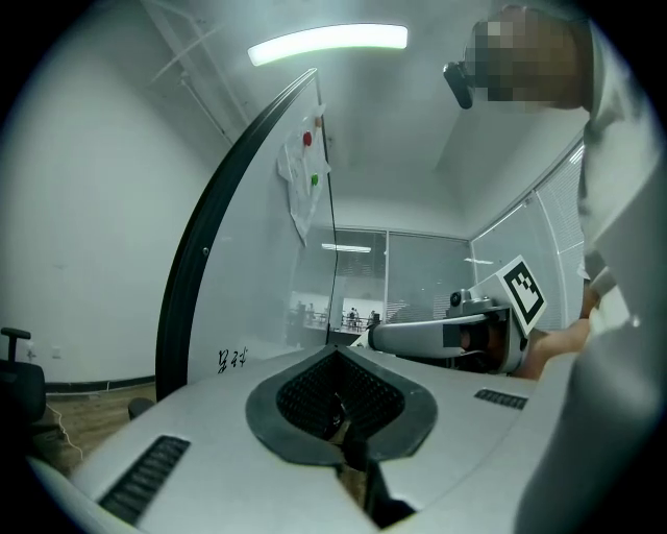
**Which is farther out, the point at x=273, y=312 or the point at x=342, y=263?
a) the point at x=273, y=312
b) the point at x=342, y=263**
b)

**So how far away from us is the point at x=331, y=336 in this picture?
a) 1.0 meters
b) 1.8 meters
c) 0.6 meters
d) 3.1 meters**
b)

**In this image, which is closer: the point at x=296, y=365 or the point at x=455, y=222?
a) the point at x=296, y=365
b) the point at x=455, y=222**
a)

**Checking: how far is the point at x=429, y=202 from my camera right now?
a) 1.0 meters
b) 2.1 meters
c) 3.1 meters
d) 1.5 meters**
b)

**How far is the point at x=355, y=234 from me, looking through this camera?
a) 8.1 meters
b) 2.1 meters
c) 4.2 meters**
b)

